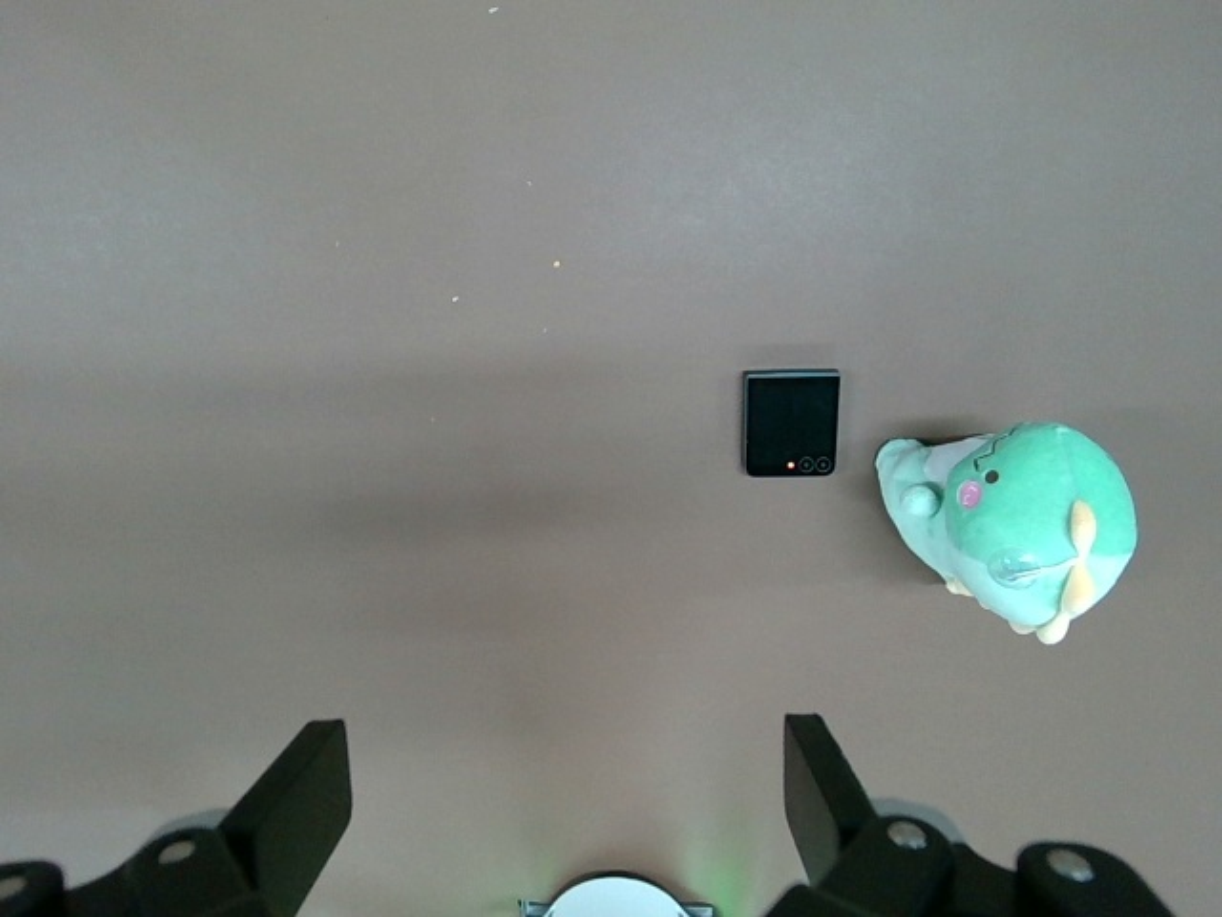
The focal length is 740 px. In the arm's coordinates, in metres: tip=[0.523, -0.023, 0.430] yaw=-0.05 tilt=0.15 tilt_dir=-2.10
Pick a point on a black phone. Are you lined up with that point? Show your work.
Black phone: pixel (791, 405)
Going straight down, the gripper lands at: (633, 403)
Error right in the image ≈ 0.122 m
Error up in the image ≈ -0.001 m
Image right, in the arm's axes = (cos(yaw), sin(yaw)) = (cos(-0.05), sin(-0.05)) = (0.999, -0.050)
Image up, in the arm's axes = (-sin(yaw), cos(yaw)) = (0.050, 0.999)
Move = error right * image right + error up * image up = 0.122 * (0.999, -0.050) + (-0.001) * (0.050, 0.999) = (0.122, -0.007) m
New position = tip + move = (0.523, -0.023) + (0.122, -0.007) = (0.645, -0.030) m
Length of the move = sqrt(0.122^2 + (-0.007)^2) = 0.122 m
Lined up (within 0.02 m)? 0.122 >= 0.02, so no
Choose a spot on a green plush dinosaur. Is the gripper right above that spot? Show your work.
Green plush dinosaur: pixel (1020, 514)
Going straight down, the gripper lands at: (633, 403)
Error right in the image ≈ 0.226 m
Error up in the image ≈ -0.036 m
Image right, in the arm's axes = (cos(yaw), sin(yaw)) = (cos(-0.05), sin(-0.05)) = (0.999, -0.050)
Image up, in the arm's axes = (-sin(yaw), cos(yaw)) = (0.050, 0.999)
Move = error right * image right + error up * image up = 0.226 * (0.999, -0.050) + (-0.036) * (0.050, 0.999) = (0.224, -0.047) m
New position = tip + move = (0.523, -0.023) + (0.224, -0.047) = (0.747, -0.070) m
Length of the move = sqrt(0.224^2 + (-0.047)^2) = 0.229 m
Lined up (within 0.02 m)? 0.229 >= 0.02, so no
